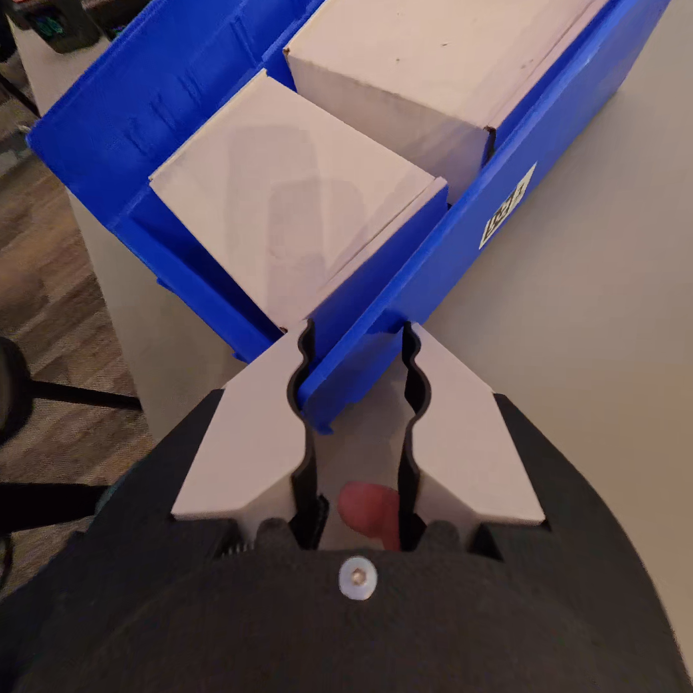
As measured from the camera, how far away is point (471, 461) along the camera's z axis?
72 mm

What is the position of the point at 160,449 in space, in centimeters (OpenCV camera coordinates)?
(-4.3, 2.4, 7.6)

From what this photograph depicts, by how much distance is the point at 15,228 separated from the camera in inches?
63.41

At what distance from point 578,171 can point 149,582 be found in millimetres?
269

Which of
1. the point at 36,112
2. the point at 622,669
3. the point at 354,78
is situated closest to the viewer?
the point at 622,669

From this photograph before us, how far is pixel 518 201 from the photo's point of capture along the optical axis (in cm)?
16.9

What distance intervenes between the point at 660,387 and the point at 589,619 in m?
0.160

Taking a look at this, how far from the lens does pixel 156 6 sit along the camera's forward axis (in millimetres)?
175

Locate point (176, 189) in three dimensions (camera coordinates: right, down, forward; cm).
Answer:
(-9.6, -8.8, 18.9)

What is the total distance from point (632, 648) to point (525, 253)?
189 millimetres

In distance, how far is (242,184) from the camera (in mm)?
177

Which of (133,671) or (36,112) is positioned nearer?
(133,671)

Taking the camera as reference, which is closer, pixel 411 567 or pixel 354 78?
pixel 411 567

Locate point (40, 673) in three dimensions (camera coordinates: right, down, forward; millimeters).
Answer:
(-41, 44, 43)

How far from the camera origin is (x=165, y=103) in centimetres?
19.6

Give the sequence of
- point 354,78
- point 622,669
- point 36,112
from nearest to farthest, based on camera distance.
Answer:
point 622,669 < point 354,78 < point 36,112

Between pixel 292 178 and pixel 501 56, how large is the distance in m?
0.114

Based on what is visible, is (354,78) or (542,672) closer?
(542,672)

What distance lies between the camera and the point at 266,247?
6.31 inches

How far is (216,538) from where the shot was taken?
0.190ft

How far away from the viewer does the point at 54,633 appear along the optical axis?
47 millimetres

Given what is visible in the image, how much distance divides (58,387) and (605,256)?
766 mm

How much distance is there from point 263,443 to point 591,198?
22.9 centimetres
